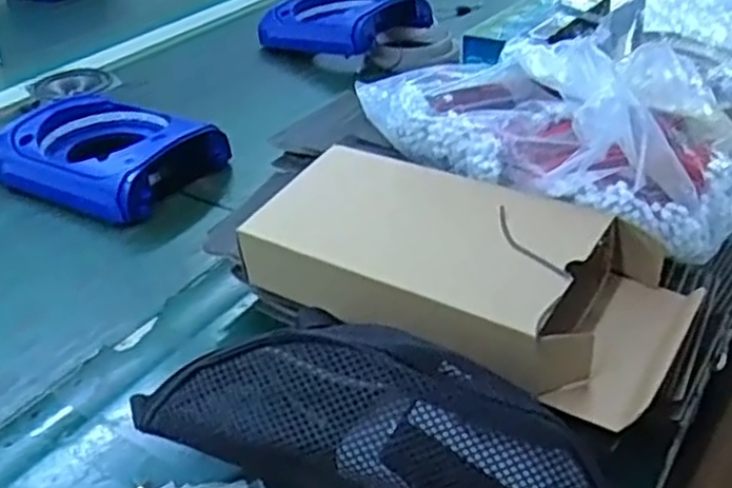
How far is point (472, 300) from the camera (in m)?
0.525
